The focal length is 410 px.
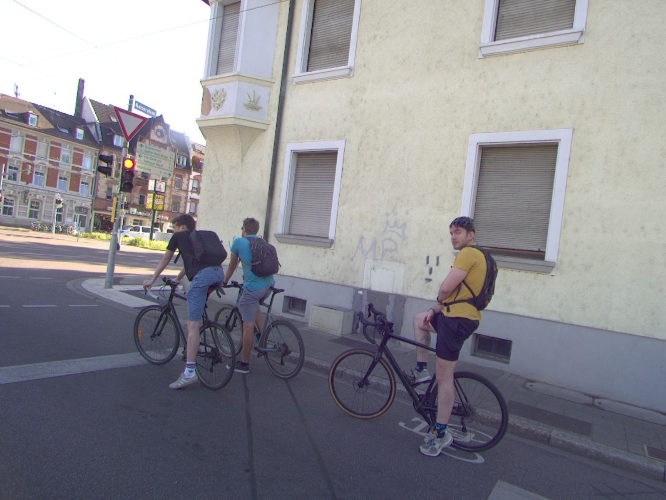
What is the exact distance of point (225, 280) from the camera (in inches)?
180

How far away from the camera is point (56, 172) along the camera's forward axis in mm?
53100

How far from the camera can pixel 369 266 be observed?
7707 millimetres

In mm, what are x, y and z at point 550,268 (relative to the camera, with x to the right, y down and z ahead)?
(3199, 268, 5826)

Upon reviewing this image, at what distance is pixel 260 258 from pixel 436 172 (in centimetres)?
362

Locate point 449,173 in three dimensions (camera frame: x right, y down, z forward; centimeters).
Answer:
(199, -126, 692)

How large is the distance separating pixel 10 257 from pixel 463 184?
51.2ft

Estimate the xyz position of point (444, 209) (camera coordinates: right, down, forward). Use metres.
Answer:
(1.91, -0.66, 6.91)

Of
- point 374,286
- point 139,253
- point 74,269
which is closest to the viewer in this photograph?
point 374,286

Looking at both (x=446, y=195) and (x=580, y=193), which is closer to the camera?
(x=580, y=193)

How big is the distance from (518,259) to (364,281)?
2781mm

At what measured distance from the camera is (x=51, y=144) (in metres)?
52.5

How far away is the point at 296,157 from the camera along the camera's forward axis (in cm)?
904

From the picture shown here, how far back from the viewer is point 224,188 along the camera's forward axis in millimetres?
10111

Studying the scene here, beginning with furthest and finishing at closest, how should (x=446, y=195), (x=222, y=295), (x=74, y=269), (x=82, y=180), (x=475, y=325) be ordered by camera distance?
(x=82, y=180) → (x=74, y=269) → (x=446, y=195) → (x=222, y=295) → (x=475, y=325)

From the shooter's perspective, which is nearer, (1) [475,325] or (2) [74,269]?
(1) [475,325]

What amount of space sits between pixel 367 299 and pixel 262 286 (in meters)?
2.95

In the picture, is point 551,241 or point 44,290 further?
point 44,290

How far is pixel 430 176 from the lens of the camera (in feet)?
23.3

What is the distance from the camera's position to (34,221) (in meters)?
51.5

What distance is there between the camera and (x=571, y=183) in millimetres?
5859

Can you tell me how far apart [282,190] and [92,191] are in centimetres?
5685

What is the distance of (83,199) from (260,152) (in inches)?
2184
